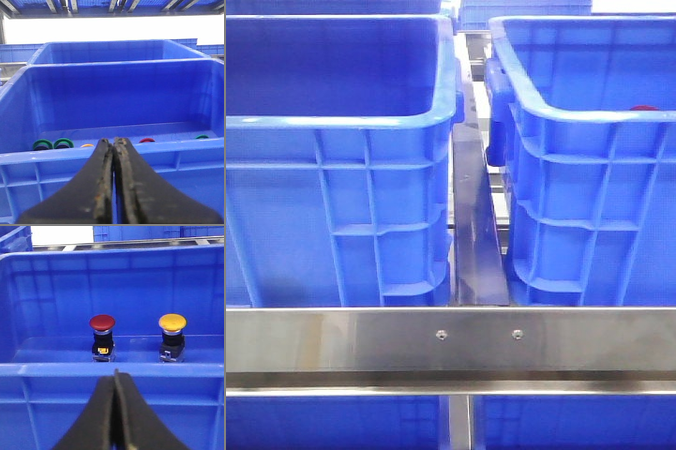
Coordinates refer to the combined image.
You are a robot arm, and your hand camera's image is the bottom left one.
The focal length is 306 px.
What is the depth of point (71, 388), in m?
0.217
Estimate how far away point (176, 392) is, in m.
0.210
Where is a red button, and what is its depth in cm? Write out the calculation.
Position in the image: (102, 323)
Edges: (89, 323), (115, 323)
Apparent size = 115 - 89 = 26 px
Physical size: about 3.8 cm
Distance = focal length * physical size / apparent size = 306 * 3.8 / 26 = 44.7 cm
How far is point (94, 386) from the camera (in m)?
0.213
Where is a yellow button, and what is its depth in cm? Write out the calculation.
Position in the image: (172, 323)
Edges: (158, 323), (186, 323)
Apparent size = 186 - 158 = 28 px
Physical size: about 3.9 cm
Distance = focal length * physical size / apparent size = 306 * 3.9 / 28 = 42.6 cm
